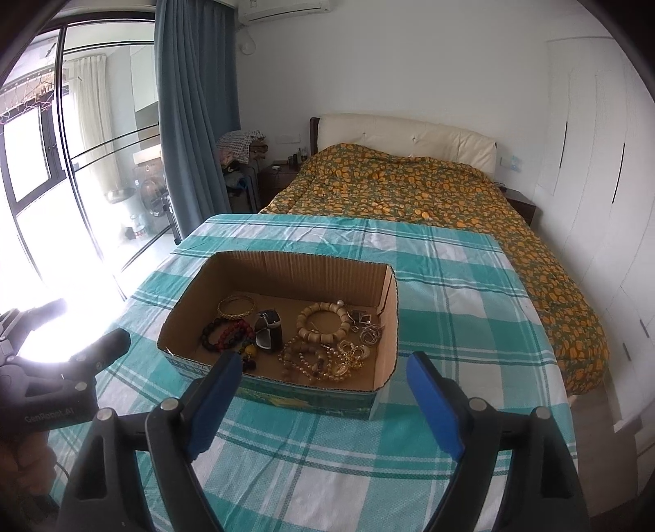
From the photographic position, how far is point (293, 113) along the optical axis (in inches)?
78.99

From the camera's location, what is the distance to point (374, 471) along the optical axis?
219mm

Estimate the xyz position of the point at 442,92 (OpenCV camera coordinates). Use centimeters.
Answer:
(106.0, -168.6, 155.8)

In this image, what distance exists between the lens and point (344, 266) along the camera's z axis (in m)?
0.370

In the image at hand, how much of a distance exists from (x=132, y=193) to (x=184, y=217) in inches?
50.17

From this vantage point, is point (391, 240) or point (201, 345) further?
point (391, 240)

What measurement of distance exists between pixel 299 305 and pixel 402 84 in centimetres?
226.6

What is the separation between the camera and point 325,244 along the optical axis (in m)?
0.570

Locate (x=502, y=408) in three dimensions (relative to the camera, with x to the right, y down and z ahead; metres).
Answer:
(0.247, 0.172, 0.250)

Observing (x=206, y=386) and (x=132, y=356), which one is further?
(x=132, y=356)

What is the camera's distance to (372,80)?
165.3cm

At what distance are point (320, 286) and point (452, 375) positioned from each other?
0.245 metres

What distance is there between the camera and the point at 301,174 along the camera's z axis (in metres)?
1.935

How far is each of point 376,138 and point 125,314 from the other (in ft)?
6.986

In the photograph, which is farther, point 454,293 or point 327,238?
point 327,238

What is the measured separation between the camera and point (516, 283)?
0.439 meters

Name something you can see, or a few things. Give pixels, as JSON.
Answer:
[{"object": "open cardboard box", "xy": [387, 295]}, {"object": "gold bangle", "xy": [236, 306]}, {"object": "watch", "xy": [268, 334]}, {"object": "wooden bead bracelet", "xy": [326, 323]}]

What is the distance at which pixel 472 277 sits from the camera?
0.462 metres
